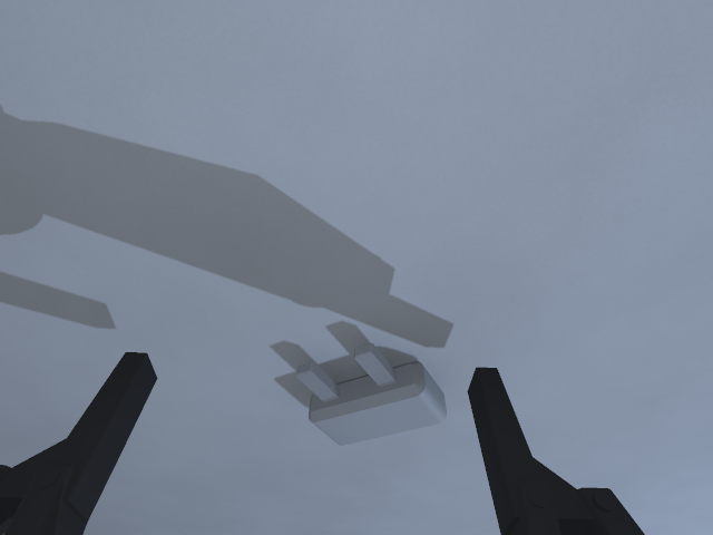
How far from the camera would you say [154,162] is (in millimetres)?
95

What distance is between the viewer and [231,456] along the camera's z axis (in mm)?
197

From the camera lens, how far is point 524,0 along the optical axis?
0.072m

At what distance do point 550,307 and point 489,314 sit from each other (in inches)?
0.70

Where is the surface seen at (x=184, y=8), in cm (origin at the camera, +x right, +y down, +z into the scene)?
(-3.1, -4.7, 7.4)

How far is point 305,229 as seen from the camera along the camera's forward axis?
106mm

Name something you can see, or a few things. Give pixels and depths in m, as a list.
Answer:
- plug [373, 400]: 0.137 m

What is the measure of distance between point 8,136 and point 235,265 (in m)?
0.058

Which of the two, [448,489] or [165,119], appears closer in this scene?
[165,119]

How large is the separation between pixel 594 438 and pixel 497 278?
0.359 ft

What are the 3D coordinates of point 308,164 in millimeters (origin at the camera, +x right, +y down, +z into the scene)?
(-11, -24, 94)

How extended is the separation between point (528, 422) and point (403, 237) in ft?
0.359

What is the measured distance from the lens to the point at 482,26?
75mm

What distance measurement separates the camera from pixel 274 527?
0.264 meters

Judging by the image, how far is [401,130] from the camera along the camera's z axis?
88mm

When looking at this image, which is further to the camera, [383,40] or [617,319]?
[617,319]

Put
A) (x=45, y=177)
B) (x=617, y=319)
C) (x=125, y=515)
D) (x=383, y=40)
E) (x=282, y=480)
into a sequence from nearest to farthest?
(x=383, y=40) < (x=45, y=177) < (x=617, y=319) < (x=282, y=480) < (x=125, y=515)

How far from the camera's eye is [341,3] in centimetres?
7.3
